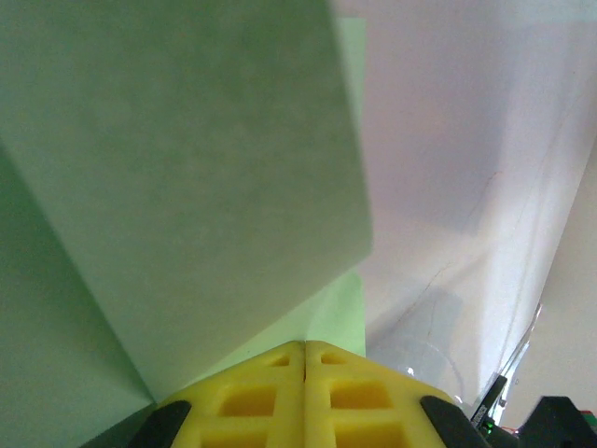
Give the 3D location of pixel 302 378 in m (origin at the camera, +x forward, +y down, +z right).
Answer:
(0.072, 0.030, 0.001)

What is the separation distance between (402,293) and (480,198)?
7.0 centimetres

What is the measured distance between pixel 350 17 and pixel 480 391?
1.354ft

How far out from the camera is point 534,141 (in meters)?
0.218

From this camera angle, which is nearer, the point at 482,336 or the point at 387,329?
the point at 387,329

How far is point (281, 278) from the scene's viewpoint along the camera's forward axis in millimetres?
80

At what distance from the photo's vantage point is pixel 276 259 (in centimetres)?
7.7

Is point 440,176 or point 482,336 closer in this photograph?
point 440,176

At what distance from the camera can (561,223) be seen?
1.505ft

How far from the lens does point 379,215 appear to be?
103 millimetres

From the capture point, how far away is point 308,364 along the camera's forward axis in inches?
3.01

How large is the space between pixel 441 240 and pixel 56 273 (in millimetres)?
135

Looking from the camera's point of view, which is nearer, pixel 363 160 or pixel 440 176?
pixel 363 160

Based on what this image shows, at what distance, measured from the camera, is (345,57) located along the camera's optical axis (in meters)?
0.074

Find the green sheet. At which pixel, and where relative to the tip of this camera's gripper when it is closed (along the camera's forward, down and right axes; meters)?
(187, 168), offset (-0.038, -0.043, -0.018)

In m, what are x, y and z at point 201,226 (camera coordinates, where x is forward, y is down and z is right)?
(0.060, 0.000, -0.016)

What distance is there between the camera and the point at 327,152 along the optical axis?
0.257 ft

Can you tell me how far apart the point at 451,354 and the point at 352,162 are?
0.610ft
